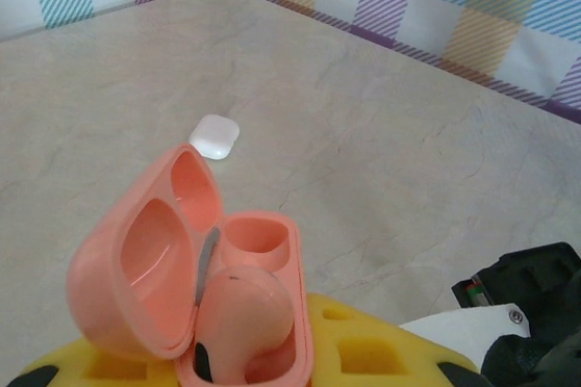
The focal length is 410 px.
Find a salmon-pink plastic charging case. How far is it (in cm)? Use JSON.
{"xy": [133, 271], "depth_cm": 6.5}
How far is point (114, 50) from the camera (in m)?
0.578
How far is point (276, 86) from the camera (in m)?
0.547
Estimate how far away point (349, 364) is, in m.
0.069
